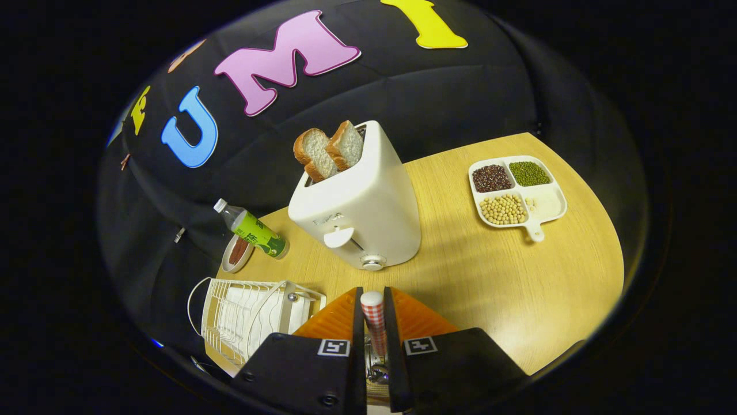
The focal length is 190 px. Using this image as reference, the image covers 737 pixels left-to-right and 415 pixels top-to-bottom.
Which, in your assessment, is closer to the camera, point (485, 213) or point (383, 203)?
point (383, 203)

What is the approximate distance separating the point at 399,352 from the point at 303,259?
0.345 meters

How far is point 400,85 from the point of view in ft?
1.114

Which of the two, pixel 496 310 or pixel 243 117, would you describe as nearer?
pixel 496 310

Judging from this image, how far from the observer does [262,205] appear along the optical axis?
2.038 feet

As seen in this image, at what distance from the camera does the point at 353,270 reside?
299 millimetres

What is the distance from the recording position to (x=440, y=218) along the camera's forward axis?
295 millimetres

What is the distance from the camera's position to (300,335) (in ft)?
0.239

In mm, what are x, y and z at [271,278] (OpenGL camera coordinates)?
(-236, -169, -370)

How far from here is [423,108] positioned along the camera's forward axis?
1.280 ft

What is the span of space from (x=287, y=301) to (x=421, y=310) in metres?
0.202

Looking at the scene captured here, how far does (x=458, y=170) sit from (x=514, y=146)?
0.563ft

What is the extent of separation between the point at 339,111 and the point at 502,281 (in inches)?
19.75

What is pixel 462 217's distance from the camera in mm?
277

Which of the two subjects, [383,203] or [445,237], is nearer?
[383,203]

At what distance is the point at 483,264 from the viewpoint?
212 millimetres

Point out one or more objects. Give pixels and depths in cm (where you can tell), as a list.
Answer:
- wooden table (518, 288): 16.4 cm
- white toaster (360, 207): 17.3 cm
- small dish (237, 253): 49.3 cm
- green-labelled bottle (253, 230): 33.3 cm
- orange plate (331, 323): 8.9 cm
- white wire dish rack (247, 313)

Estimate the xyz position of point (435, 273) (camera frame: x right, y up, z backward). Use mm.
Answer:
(86, -91, -237)
